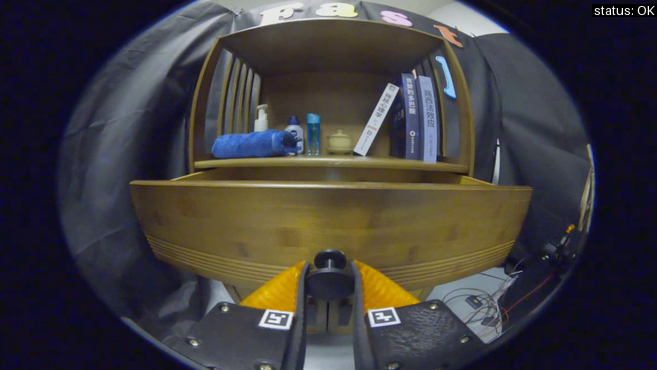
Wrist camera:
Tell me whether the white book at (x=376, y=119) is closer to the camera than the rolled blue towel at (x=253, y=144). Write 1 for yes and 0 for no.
0
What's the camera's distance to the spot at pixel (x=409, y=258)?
153 mm
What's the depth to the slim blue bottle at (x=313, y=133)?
529 mm
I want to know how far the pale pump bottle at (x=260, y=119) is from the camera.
505 mm
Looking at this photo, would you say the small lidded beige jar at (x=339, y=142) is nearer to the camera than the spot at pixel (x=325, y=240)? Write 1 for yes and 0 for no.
0
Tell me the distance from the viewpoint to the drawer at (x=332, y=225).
147 mm
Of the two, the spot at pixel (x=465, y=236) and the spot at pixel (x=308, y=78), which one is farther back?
the spot at pixel (x=308, y=78)
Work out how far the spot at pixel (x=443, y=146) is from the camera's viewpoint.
366 mm
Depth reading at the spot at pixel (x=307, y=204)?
144 mm
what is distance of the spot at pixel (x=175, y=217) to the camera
149 mm
